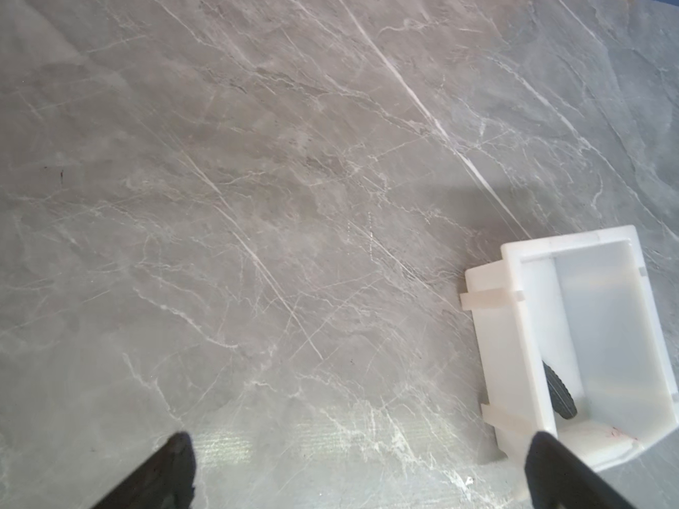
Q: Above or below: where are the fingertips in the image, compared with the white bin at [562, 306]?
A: Below
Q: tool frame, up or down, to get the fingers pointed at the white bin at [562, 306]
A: Down
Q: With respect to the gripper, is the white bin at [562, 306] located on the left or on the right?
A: Right
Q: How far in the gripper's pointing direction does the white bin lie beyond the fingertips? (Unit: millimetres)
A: 213 mm
